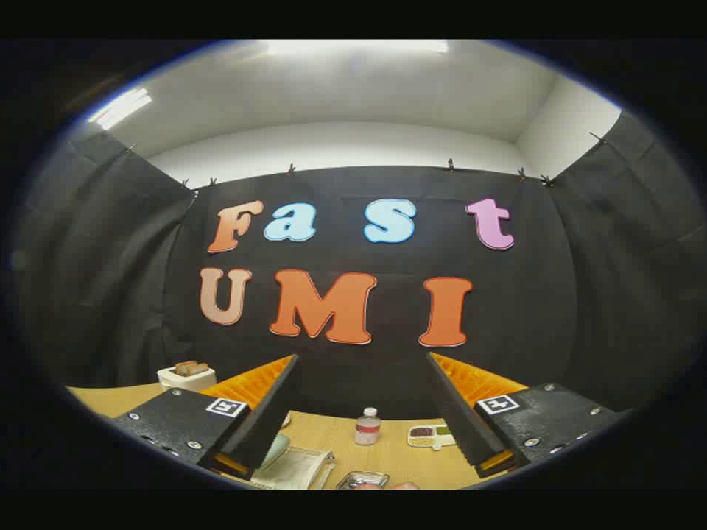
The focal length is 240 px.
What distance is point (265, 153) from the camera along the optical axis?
142.5cm

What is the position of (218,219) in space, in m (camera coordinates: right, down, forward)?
(-0.625, -0.247, 0.978)

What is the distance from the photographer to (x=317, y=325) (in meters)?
0.76

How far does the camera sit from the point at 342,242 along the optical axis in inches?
32.67

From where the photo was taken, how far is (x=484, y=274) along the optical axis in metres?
0.73

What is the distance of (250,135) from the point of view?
4.929 feet

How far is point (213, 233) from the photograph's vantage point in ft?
3.15

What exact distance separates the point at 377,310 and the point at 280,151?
1381mm

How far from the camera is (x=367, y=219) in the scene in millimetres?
837

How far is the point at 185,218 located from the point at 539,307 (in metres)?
1.62

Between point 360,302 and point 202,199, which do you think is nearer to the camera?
point 360,302

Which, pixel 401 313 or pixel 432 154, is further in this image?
pixel 432 154

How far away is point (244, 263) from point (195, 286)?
0.32m

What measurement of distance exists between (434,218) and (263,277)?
662mm

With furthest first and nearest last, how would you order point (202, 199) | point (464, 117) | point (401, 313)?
point (464, 117), point (202, 199), point (401, 313)

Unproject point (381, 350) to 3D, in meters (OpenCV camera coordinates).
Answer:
(0.088, 0.306, 0.706)

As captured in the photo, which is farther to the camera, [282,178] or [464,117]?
[464,117]

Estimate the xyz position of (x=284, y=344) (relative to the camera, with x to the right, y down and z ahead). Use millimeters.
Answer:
(-237, 309, 763)

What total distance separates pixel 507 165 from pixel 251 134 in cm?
195.8

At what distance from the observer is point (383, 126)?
1.47 m

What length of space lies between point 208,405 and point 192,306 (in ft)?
3.54

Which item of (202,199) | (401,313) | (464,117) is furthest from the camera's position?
(464,117)

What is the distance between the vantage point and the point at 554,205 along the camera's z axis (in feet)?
2.45
